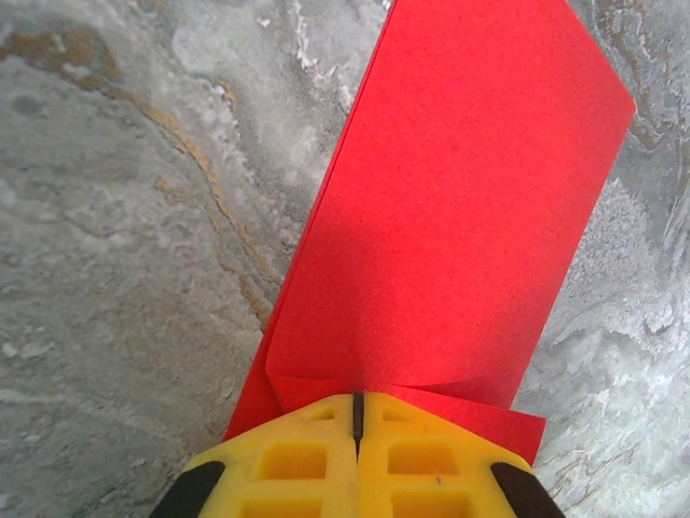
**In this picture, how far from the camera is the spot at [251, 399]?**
It's roughly 3.1 in from the lens.

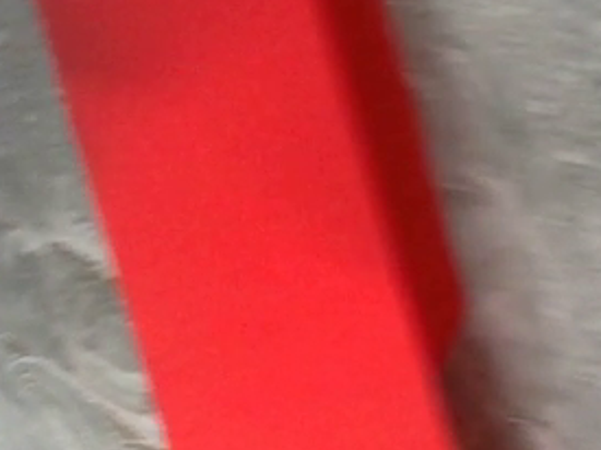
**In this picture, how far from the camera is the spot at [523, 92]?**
It's roughly 5.0 in from the lens.

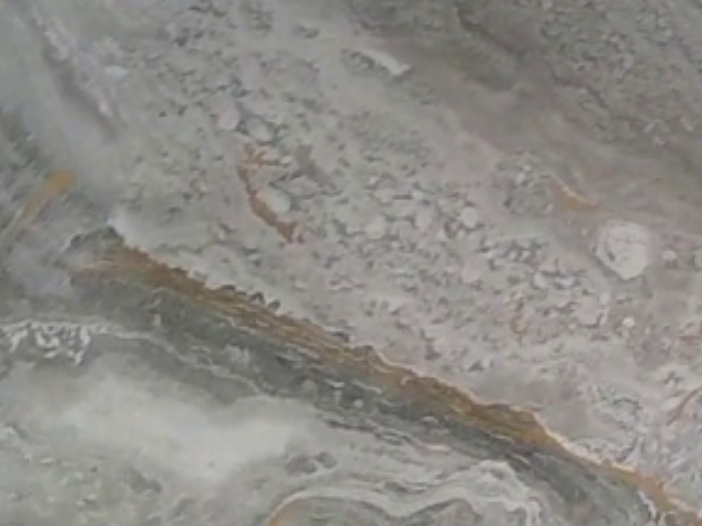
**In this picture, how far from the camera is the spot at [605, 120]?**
It's roughly 6.6 in from the lens.

